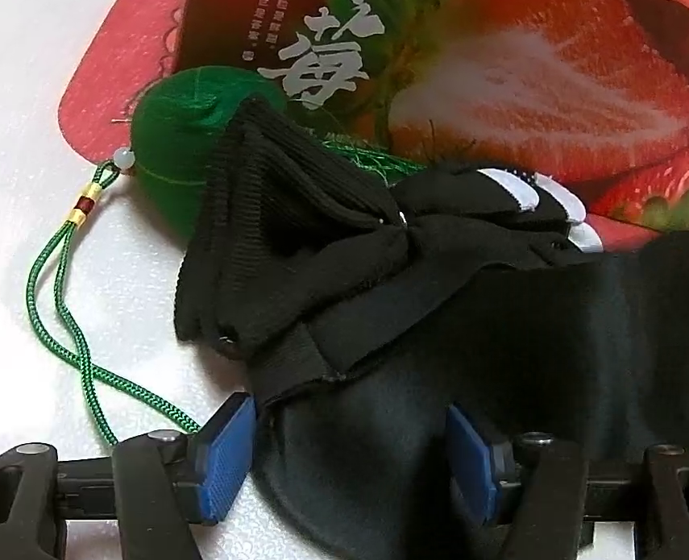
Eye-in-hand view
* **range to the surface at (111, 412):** 15.6 centimetres
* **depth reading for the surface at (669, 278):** 19.9 centimetres
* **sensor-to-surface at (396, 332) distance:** 16.0 centimetres
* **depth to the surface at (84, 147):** 21.4 centimetres
